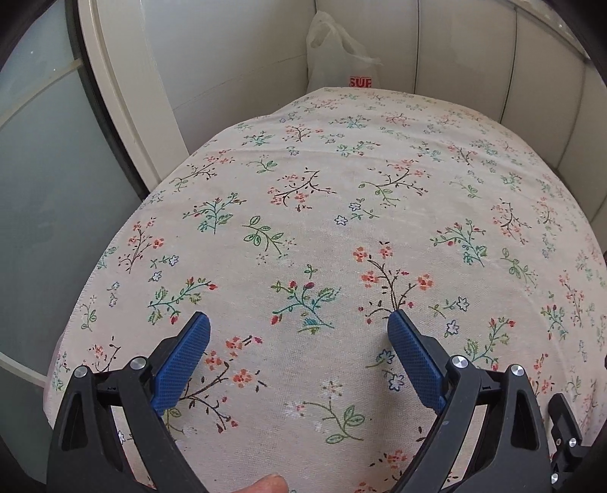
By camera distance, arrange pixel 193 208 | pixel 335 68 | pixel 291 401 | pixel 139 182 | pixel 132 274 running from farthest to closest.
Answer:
pixel 335 68 → pixel 139 182 → pixel 193 208 → pixel 132 274 → pixel 291 401

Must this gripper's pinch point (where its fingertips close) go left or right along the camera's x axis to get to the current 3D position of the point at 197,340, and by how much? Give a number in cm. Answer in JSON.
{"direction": "left", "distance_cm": 4.9}

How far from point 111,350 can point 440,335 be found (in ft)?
0.713

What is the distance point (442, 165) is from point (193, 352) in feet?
0.880

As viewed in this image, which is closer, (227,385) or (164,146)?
(227,385)

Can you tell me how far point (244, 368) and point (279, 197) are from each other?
13.2cm

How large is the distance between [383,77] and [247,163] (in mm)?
857

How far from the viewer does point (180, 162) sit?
0.261 m

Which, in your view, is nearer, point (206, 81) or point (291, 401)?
point (291, 401)

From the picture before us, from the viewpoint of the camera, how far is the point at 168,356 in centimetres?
7.5

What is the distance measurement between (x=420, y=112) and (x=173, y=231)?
39.2 centimetres

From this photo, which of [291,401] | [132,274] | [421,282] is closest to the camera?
[291,401]

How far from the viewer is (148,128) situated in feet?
0.636

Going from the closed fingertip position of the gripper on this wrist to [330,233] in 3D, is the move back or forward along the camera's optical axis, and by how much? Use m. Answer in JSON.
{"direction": "forward", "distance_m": 0.030}

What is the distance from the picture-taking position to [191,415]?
9.4 centimetres

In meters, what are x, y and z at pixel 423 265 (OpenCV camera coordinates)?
(0.081, 0.009, 0.138)

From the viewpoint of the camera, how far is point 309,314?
0.128m

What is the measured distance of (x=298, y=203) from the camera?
0.597ft

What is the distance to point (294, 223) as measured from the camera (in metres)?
0.169

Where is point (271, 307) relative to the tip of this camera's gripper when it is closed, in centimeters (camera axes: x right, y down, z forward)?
(-1.6, -0.2, 0.2)

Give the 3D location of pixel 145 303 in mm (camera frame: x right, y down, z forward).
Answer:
(-111, 38, 139)

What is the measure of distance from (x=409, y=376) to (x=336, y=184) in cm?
15.6

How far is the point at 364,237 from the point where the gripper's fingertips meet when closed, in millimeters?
68

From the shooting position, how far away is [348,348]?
0.113 metres

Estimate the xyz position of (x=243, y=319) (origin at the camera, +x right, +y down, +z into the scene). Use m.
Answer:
(-0.032, 0.039, 0.129)

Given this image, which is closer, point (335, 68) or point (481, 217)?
point (481, 217)

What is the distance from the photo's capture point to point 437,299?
0.402 feet
